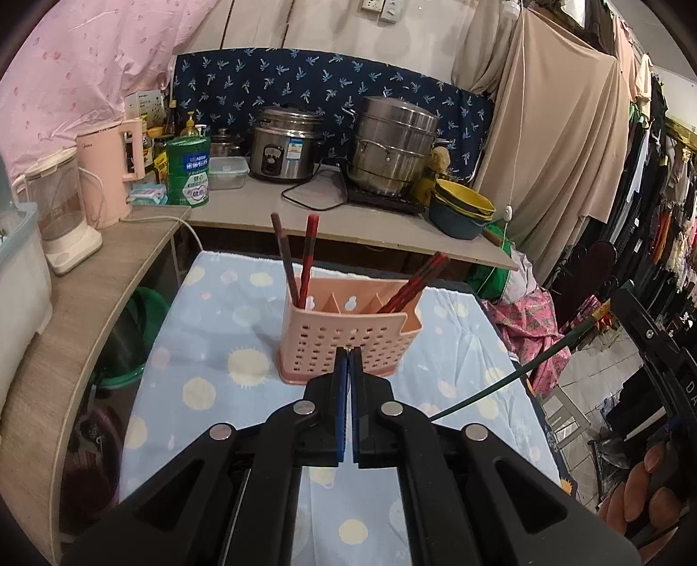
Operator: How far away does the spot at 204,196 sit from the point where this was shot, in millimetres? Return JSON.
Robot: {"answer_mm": 654}
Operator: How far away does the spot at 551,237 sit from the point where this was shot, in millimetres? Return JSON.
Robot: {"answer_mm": 1100}
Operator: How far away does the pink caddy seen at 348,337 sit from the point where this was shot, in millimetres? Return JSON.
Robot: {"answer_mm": 316}
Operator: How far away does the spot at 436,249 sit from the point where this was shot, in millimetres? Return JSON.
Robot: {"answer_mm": 763}
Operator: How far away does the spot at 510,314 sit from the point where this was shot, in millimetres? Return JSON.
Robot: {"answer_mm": 949}
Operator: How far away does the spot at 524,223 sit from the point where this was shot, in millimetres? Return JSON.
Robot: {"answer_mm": 1205}
